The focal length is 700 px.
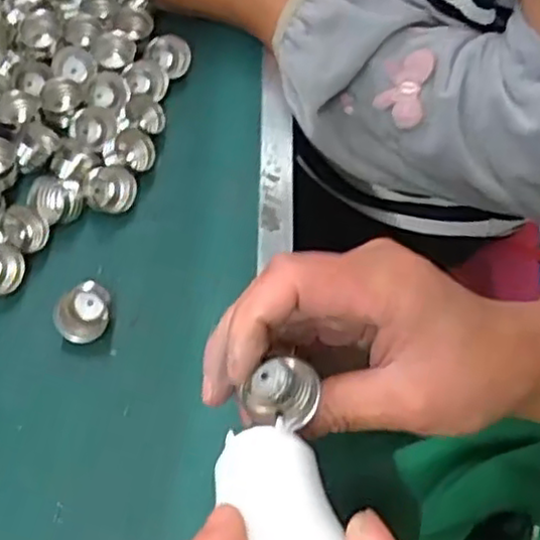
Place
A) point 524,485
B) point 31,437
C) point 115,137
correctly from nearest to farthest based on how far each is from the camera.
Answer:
point 31,437 → point 524,485 → point 115,137

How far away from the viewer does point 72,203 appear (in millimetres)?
393

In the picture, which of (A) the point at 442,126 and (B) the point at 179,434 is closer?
(B) the point at 179,434

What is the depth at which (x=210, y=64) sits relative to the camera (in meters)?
0.471

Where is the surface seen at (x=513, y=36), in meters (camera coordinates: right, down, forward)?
(0.125, -0.120, 0.367)

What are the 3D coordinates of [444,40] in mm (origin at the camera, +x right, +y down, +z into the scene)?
(101, -132, 409)

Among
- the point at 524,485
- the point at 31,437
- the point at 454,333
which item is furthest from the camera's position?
the point at 524,485

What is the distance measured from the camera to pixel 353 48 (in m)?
0.412

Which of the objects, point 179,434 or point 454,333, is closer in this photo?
point 454,333

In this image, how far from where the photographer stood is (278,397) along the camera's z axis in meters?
0.257

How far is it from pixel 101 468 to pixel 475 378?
0.610 ft

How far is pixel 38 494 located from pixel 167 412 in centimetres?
7.3

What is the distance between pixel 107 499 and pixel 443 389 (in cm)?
17.3

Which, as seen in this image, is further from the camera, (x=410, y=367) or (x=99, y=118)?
(x=99, y=118)

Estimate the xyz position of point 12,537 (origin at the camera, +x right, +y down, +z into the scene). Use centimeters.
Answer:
(-11.6, 12.0, 30.8)

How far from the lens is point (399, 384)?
9.58 inches

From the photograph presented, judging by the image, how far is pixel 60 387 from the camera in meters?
0.345

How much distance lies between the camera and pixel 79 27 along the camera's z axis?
457 mm

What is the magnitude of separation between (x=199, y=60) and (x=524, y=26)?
0.685 ft

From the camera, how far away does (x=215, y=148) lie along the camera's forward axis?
1.459 ft

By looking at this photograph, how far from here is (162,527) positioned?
0.323 meters

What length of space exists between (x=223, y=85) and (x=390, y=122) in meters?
0.119

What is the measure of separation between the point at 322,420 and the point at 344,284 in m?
0.054
